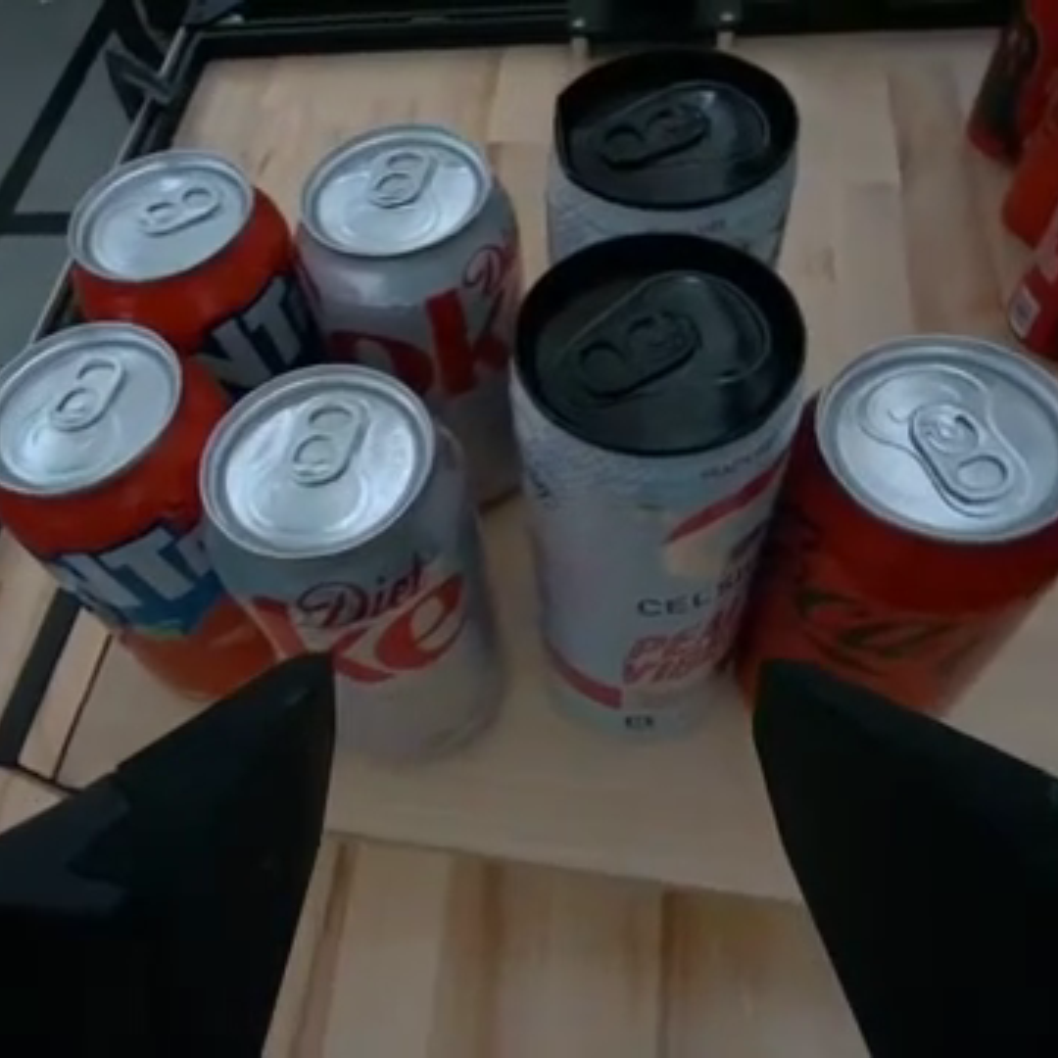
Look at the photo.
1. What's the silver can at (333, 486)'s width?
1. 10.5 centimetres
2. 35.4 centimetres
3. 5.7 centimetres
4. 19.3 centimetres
3
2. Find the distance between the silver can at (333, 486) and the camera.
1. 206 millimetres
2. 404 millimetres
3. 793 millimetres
1
